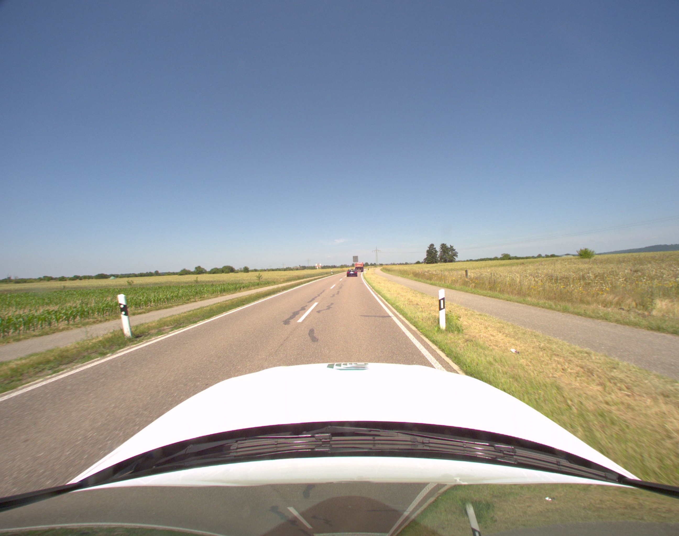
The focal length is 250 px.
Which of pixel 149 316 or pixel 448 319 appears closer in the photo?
pixel 448 319

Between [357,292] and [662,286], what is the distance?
1243cm

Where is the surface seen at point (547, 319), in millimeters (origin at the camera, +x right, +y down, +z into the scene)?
(6400, 1663, 7991)

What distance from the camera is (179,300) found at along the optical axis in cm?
1708

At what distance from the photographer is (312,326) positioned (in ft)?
21.6

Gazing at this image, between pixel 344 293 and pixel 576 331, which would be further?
pixel 344 293

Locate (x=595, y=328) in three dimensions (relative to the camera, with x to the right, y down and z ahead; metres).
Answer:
(6.73, 1.64, 6.82)

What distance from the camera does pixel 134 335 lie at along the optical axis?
589 centimetres

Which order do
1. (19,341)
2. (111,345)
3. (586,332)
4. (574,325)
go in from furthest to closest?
(19,341) > (574,325) > (586,332) > (111,345)

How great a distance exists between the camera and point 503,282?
15.7m

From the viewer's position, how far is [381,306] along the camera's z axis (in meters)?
10.2

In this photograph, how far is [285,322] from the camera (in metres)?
7.26

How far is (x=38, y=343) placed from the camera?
7560mm

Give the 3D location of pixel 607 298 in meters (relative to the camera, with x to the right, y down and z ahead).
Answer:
(9.59, 1.14, 9.24)

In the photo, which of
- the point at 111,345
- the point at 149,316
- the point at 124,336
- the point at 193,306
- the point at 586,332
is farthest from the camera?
the point at 193,306

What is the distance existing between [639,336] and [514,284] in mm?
9389

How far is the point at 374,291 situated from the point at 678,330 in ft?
39.5

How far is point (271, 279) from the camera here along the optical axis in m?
42.0

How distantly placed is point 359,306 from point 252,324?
4304mm

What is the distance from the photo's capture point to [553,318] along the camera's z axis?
825 cm

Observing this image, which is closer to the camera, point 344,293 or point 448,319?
point 448,319

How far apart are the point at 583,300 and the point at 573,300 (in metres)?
0.32

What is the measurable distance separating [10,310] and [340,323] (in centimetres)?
2504
